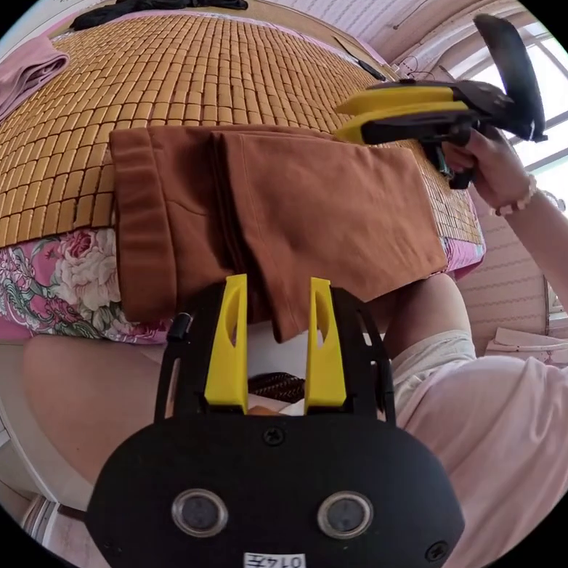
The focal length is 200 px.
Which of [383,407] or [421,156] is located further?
[421,156]

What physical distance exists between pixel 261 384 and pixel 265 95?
64.2 cm

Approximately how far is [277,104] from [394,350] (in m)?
0.444

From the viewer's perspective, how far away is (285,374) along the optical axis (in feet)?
1.886

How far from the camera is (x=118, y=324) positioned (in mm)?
147

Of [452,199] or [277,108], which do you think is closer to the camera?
[277,108]

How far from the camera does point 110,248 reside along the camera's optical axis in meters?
0.134

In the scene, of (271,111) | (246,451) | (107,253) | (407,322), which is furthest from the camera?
(407,322)

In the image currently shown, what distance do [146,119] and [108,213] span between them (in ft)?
0.415

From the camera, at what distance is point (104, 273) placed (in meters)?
0.131

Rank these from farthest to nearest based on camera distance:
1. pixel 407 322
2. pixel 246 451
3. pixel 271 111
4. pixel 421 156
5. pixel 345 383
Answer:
pixel 421 156
pixel 407 322
pixel 271 111
pixel 345 383
pixel 246 451

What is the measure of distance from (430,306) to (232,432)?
39.0cm

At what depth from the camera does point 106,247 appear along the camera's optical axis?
0.132 metres

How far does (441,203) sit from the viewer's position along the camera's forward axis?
1.418ft

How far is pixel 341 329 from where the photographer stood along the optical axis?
8.6cm

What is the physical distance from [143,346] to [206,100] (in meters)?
0.312

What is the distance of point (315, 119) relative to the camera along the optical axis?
0.892 feet

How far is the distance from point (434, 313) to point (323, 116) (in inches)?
15.60

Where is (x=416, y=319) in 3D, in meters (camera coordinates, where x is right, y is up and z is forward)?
(0.234, -0.064, 0.316)

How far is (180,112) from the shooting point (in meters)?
0.171

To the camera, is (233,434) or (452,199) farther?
(452,199)

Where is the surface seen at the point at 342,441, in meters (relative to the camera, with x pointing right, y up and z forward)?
(0.016, -0.044, 0.045)

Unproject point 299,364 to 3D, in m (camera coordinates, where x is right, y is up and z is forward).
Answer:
(0.054, -0.279, 0.676)
